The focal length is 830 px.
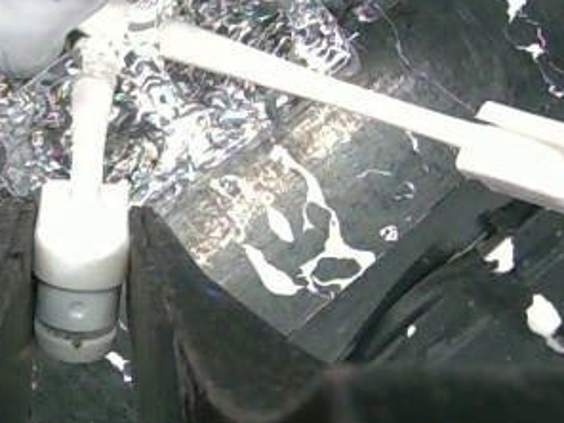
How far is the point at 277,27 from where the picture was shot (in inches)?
9.06

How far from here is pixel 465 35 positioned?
0.33 meters

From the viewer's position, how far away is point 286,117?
318 millimetres

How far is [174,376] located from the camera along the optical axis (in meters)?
0.08

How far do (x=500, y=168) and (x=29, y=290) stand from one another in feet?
0.37

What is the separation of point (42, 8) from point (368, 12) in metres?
0.19

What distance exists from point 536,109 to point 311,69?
0.461 feet

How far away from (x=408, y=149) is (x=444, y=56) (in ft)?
0.12

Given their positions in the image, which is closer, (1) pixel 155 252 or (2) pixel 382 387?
(2) pixel 382 387

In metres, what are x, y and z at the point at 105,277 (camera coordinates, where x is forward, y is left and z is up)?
(0.124, 0.027, -0.010)

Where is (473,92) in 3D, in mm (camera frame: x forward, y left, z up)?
(335, -71, 46)

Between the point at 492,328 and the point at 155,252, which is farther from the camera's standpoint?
the point at 492,328

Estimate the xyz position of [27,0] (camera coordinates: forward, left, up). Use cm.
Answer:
(15.0, 4.8, 4.0)

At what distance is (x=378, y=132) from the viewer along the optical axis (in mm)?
328

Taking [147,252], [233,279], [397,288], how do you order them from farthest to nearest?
1. [397,288]
2. [233,279]
3. [147,252]

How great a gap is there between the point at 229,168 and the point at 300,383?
244mm

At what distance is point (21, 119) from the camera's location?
0.699 ft

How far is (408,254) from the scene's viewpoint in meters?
0.34

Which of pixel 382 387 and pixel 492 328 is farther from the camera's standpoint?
pixel 492 328

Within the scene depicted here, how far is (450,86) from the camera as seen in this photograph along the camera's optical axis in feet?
1.09

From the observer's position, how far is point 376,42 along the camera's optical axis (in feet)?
1.06

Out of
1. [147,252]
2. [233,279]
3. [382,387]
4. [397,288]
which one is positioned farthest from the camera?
[397,288]
